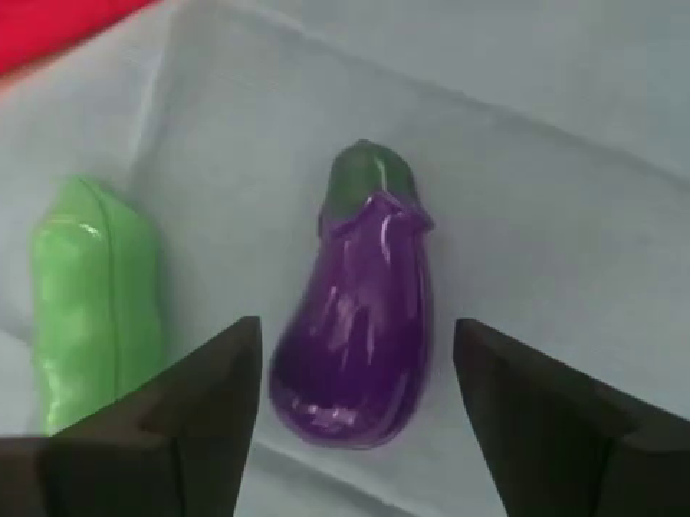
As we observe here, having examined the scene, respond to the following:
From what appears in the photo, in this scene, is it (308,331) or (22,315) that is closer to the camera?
(308,331)

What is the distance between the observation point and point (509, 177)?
0.125m

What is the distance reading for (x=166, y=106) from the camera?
0.130 meters

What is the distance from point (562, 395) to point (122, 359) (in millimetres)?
102

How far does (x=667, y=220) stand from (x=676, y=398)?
0.151 ft

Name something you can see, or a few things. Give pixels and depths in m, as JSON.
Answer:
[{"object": "green cucumber", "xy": [95, 293], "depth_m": 0.113}, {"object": "purple eggplant", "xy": [354, 323], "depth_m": 0.104}]

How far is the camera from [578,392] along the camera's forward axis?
0.224ft

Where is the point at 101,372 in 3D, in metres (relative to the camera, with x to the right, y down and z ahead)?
(-0.062, 0.029, 0.114)

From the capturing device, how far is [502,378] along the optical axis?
0.269ft

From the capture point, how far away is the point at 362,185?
111 millimetres

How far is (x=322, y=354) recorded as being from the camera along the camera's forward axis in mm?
104

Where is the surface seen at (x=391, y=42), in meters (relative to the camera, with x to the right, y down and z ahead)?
(0.012, -0.058, 0.125)

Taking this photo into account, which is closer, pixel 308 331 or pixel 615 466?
pixel 615 466

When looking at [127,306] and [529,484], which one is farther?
[127,306]

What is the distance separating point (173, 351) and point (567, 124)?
0.411ft

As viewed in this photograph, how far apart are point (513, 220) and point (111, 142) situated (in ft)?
0.379

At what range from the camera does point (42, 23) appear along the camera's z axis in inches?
5.14

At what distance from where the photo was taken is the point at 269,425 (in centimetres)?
13.4
